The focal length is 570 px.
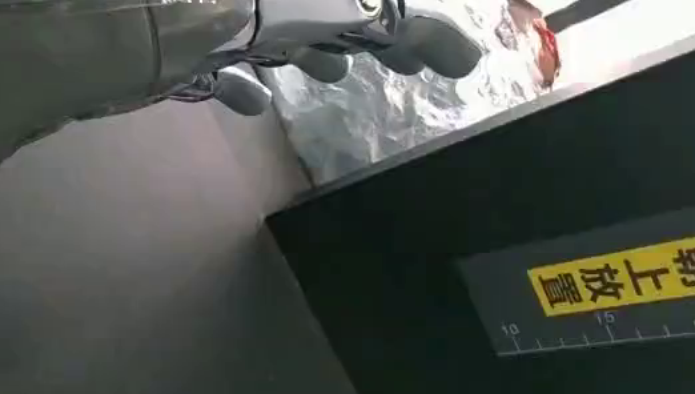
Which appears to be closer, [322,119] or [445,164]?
[445,164]

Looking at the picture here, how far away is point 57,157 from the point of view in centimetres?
23.1

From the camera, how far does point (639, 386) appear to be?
230 millimetres

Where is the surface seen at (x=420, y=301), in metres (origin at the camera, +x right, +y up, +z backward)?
(0.035, -0.050, -0.273)

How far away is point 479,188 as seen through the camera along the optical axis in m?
0.24

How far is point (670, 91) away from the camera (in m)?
0.19

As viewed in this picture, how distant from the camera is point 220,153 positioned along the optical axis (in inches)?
11.79

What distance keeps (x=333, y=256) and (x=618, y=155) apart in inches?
5.64

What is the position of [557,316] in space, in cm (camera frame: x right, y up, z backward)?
(8.8, -5.0, -23.8)

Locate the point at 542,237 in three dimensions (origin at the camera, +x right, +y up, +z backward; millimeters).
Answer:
(78, -16, -230)

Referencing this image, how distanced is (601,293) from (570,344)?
2.9 cm

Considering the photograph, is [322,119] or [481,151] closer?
[481,151]

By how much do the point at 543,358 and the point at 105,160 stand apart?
210mm

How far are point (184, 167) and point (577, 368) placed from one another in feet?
0.66

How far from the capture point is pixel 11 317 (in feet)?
0.65

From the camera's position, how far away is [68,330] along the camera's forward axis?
0.21 m

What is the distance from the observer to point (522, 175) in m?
0.23

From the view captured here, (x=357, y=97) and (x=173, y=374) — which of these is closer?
(x=173, y=374)

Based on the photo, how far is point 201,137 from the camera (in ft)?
0.96

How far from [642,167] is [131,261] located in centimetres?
20.3

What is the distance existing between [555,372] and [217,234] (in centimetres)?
16.9
